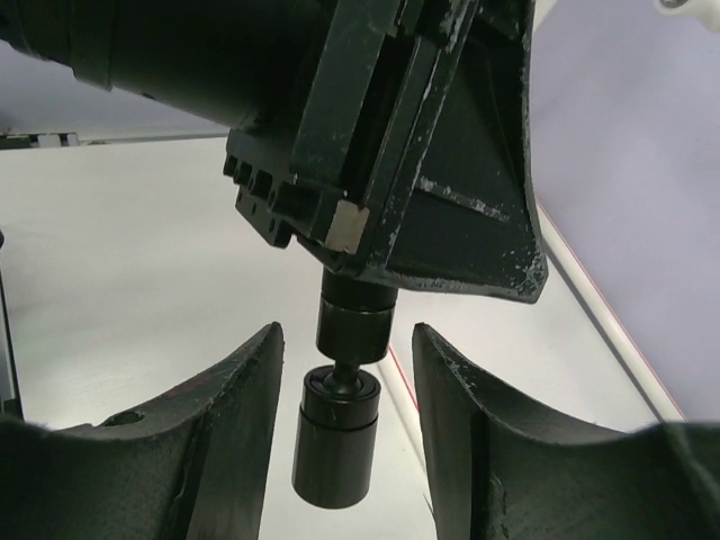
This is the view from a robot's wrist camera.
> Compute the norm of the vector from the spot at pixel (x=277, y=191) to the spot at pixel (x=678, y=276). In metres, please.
They're about 0.685 m apart.
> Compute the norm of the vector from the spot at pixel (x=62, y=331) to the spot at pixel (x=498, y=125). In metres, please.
They're about 0.442 m apart.
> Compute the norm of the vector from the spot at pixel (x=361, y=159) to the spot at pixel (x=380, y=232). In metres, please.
They're about 0.016 m apart.
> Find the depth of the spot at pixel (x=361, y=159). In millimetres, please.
Somewhere near 92 mm.
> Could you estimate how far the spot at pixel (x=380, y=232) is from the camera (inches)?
Roughly 3.7 in.
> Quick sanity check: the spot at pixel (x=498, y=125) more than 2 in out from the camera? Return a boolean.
True
